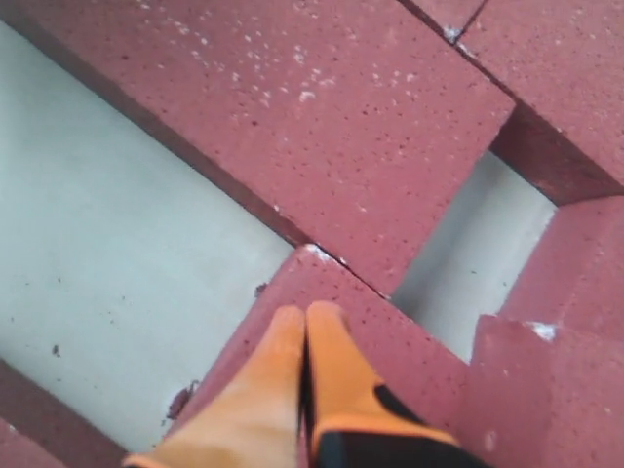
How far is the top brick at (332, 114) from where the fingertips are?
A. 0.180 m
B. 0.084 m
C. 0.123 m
C
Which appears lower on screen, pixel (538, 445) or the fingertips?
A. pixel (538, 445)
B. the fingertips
A
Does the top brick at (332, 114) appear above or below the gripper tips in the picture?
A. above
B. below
A
